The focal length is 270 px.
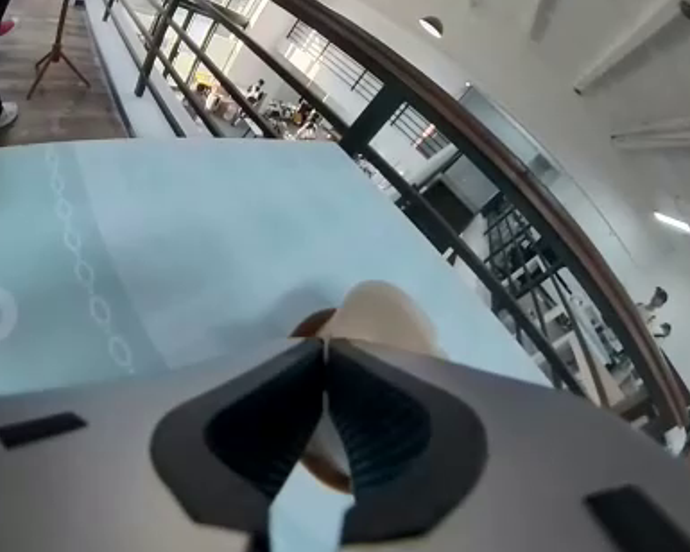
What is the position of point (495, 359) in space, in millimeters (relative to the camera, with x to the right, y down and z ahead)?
(240, 143, 421)

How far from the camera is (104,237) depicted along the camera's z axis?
15.0 centimetres

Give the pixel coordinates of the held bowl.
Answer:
(384,312)

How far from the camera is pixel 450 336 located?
1.225ft

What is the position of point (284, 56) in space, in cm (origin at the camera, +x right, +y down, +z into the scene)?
(-160.3, -576.9, 551.9)

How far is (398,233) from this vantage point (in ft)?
1.501

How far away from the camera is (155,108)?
1140mm

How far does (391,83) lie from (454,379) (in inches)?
25.67

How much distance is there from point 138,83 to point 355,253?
5.576 ft

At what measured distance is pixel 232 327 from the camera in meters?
0.190

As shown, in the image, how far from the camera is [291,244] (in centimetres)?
27.6

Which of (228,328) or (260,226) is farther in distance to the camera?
(260,226)

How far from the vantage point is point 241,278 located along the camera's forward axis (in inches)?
8.47

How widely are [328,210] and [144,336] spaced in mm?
271

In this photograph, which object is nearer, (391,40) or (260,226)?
(260,226)

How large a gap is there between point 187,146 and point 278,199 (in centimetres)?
12.4

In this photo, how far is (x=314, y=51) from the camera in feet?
17.335

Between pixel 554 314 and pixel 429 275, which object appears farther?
pixel 554 314
